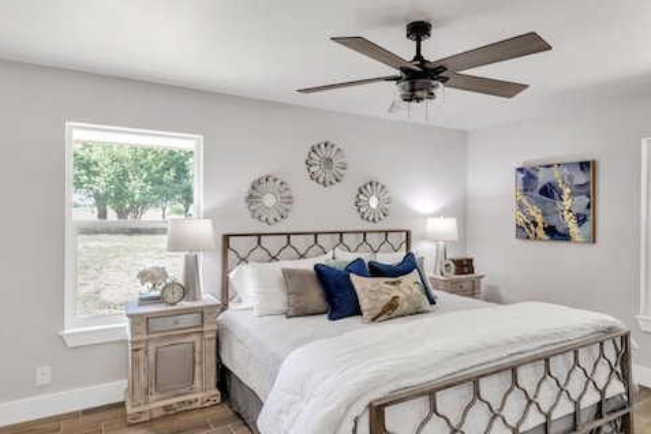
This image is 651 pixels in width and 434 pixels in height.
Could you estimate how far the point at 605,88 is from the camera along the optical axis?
10.7 ft

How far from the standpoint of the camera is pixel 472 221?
5011 mm

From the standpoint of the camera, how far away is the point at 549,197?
4112mm

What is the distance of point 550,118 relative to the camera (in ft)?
13.6

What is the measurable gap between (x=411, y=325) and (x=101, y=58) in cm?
259

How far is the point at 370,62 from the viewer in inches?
110

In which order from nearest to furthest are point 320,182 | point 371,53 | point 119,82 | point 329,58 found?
point 371,53, point 329,58, point 119,82, point 320,182

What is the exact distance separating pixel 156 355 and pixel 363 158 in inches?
102

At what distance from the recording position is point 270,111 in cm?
386

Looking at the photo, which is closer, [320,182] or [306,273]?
[306,273]

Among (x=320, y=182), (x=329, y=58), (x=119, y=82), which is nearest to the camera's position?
(x=329, y=58)

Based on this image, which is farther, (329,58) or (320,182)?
(320,182)

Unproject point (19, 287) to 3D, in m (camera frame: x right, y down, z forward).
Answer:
(-2.06, 0.47, 2.98)

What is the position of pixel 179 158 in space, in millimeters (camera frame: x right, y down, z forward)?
(-1202, -482, 3578)

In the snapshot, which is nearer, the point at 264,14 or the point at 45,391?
the point at 264,14

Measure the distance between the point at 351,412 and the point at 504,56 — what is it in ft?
5.37

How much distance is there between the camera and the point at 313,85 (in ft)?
10.9

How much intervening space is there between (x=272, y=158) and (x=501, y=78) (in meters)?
2.01

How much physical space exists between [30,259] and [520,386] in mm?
3172

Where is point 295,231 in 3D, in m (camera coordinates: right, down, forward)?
(-0.27, 0.13, 3.98)

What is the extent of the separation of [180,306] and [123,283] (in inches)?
25.1

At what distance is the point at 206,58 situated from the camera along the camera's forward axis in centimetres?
280

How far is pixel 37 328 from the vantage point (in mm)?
3028
